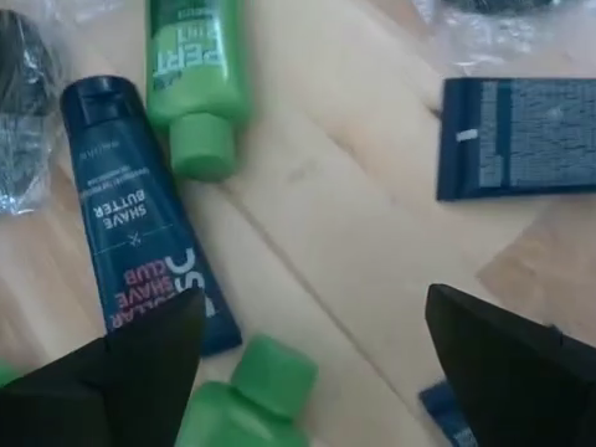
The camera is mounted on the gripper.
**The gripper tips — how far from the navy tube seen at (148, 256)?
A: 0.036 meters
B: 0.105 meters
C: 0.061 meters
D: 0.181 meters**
C

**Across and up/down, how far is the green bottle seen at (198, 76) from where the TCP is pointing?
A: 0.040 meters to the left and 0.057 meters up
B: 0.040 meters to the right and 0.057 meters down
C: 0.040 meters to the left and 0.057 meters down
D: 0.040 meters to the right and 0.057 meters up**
A

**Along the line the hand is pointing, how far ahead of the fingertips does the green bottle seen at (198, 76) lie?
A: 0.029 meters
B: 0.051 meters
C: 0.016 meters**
B

